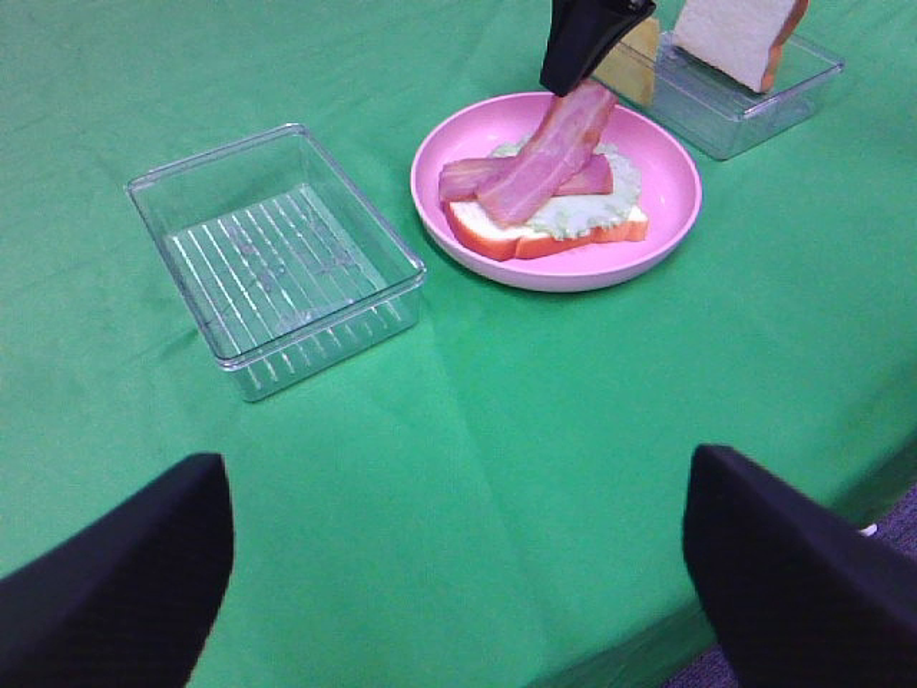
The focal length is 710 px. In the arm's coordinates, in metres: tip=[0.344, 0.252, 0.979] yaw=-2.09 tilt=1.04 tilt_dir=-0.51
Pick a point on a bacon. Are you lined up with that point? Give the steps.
Bacon: at (555, 154)
Where the gripper would land if lowered straight down: below the picture
Gap right in the picture ≈ 0.075 m
Gap up in the picture ≈ 0.367 m
Picture right, in the arm's axes = (cos(yaw), sin(yaw)) = (cos(-2.09), sin(-2.09)) = (-0.496, -0.868)
Picture up, in the arm's axes = (-sin(yaw), cos(yaw)) = (0.868, -0.496)
Move = gap right × picture right + gap up × picture up = 0.075 × (-0.496, -0.868) + 0.367 × (0.868, -0.496) = (0.281, -0.247) m
Goal = tip + move = (0.344, 0.252) + (0.281, -0.247) = (0.625, 0.005) m
Distance to move = √(0.281² + (-0.247)²) = 0.374 m
Lined up (within 0.02 m)? 0.374 ≥ 0.02, so no
